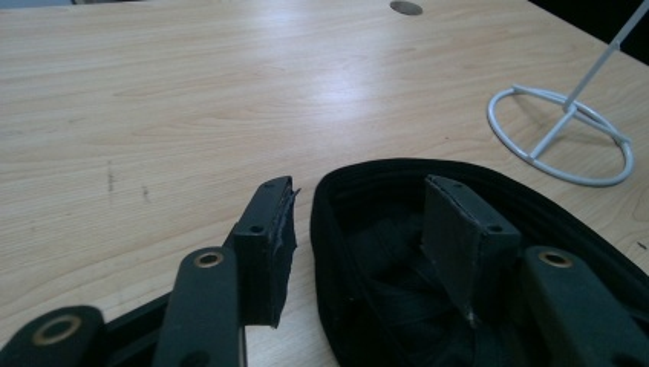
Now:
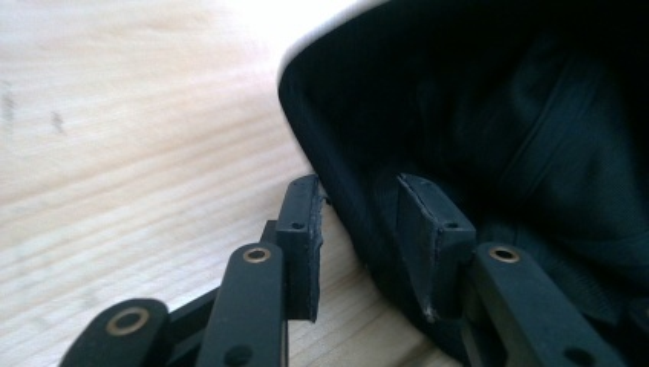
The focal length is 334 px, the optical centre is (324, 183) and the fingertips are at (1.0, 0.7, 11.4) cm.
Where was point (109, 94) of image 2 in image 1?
[183, 171]
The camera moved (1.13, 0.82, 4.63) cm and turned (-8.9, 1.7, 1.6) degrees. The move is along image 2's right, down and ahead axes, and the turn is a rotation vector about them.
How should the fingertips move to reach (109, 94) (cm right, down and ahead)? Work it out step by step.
In image 1: (183, 171)
Lens distortion: small
With the camera's turn undone = (183, 171) rotated by (8.9, -1.7, -1.6) degrees = (168, 122)
Shift in x = 168 - 109 = 59 px
Pixels from centre = 168 - 324 = -156 px
Depth = (focal length * move right - pixels from centre * move ahead) / shift = (334 * 1.13 - (-156) * 4.63) / 59 = (377.42 - (-722.28)) / 59 = 1099.7 / 59 = 18.6 cm
Right of the camera: about -12.1 cm
Down from the camera: about -5.1 cm
From the fingertips = (right, down, depth) - fingertips = (-12.1, -5.1, 18.6) - (1.0, 0.7, 11.4) = (-13.1, -5.8, 7.2) cm
Between the fingers? no
